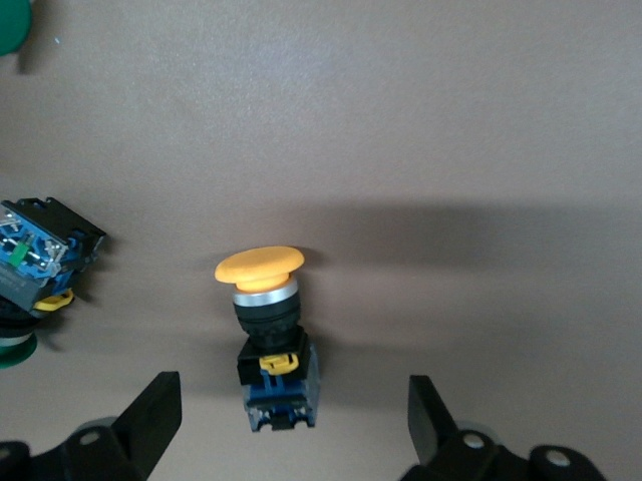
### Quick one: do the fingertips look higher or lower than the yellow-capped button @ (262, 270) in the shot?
Lower.

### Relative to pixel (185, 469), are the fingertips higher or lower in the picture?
Higher.

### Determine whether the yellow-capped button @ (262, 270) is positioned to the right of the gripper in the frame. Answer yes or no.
No.

